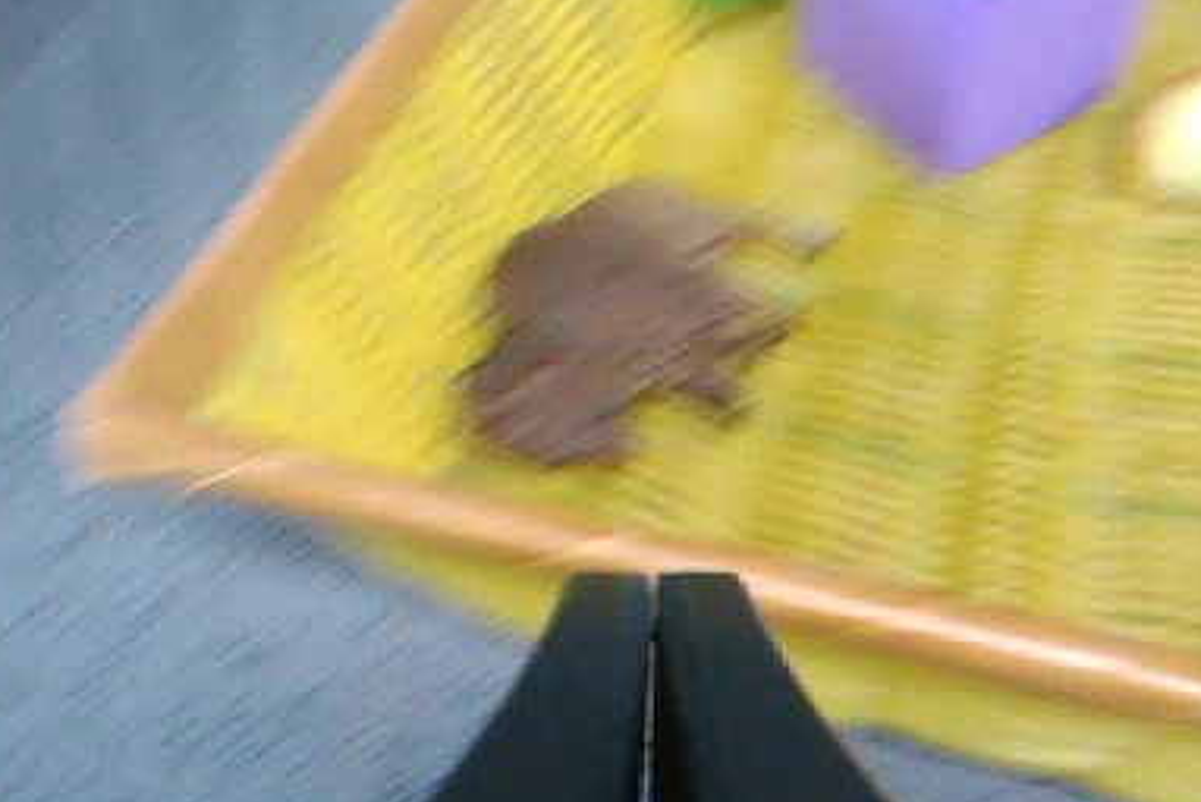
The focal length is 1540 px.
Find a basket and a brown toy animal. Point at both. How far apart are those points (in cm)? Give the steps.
Basket: at (1057, 514), depth ≈ 29.8 cm
Brown toy animal: at (617, 300), depth ≈ 30.4 cm
Difference in the image plane ≈ 9.4 cm
Depth difference = 30.4 - 29.8 = 0.6 cm
Total distance = √(difference in the image plane² + depth difference²) = √(9.4² + 0.6²) = 9.4 cm
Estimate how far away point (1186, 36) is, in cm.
41.7
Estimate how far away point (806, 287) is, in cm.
34.4
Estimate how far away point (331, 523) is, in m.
0.224
